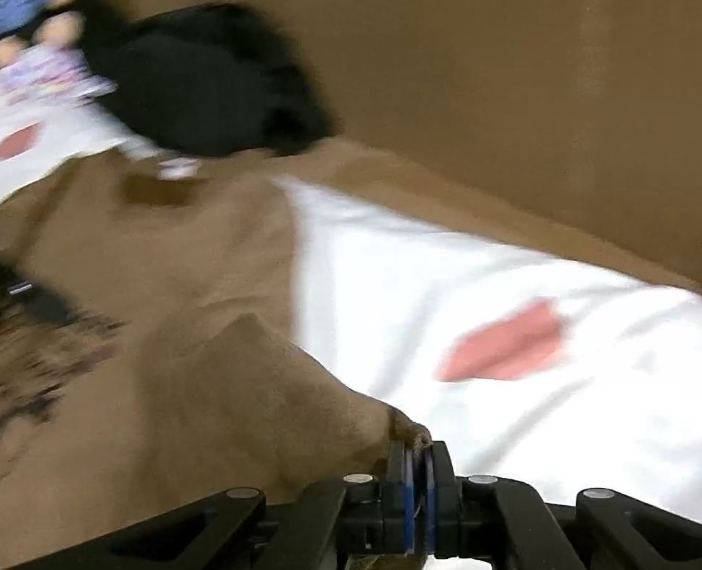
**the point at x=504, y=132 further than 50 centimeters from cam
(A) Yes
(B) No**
(B)

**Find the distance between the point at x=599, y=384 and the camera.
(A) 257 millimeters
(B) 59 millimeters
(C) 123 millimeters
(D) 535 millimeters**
(A)

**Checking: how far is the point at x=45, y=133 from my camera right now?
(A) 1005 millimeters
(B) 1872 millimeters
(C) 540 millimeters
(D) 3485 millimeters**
(C)

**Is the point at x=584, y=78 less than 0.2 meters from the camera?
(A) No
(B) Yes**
(A)

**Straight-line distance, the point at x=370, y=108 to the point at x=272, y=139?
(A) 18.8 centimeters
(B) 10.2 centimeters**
(B)

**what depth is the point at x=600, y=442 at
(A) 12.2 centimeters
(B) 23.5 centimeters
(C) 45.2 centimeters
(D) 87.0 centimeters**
(B)

